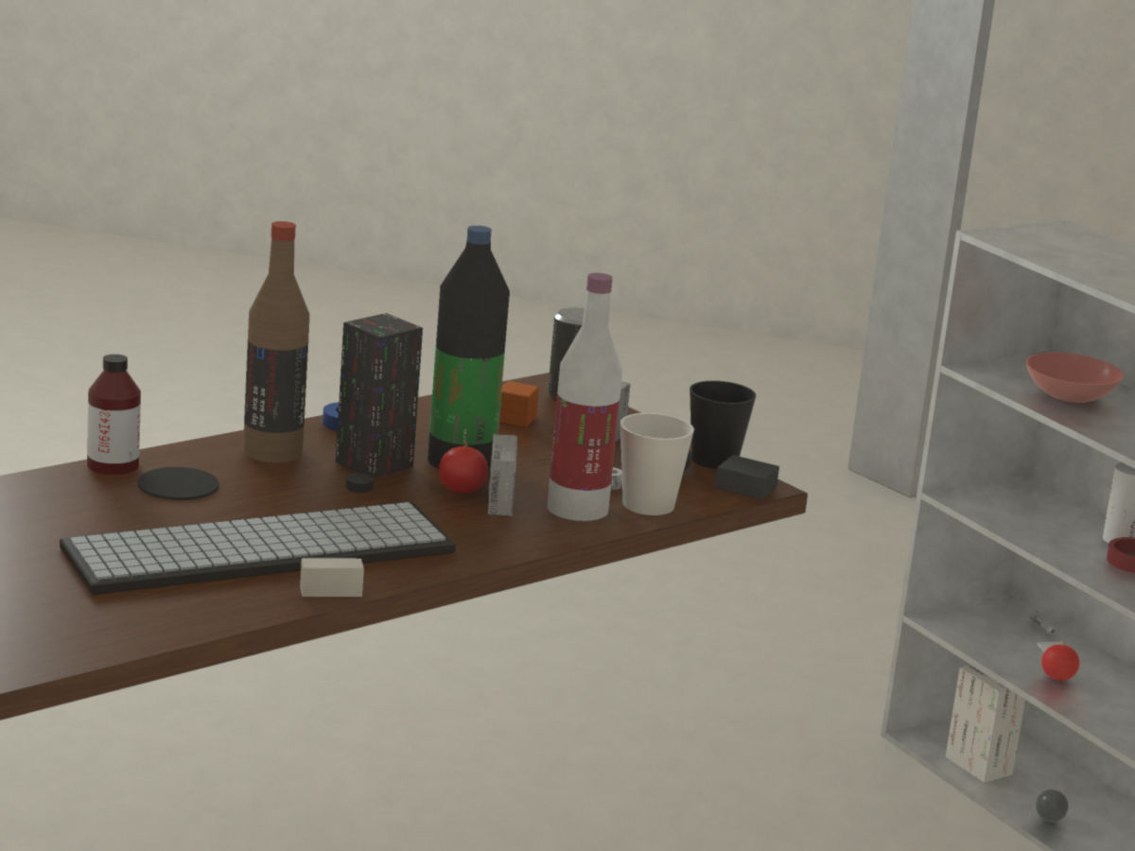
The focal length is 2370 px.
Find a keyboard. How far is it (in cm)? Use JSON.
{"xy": [251, 547], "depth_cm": 270.5}
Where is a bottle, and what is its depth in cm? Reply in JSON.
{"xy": [586, 413], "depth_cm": 285.2}
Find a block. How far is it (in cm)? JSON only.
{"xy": [331, 578], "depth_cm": 262.2}
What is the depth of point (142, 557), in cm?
264.6
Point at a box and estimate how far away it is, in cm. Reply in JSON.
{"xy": [747, 477], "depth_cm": 301.6}
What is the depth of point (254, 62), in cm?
635.4
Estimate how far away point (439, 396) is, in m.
2.991
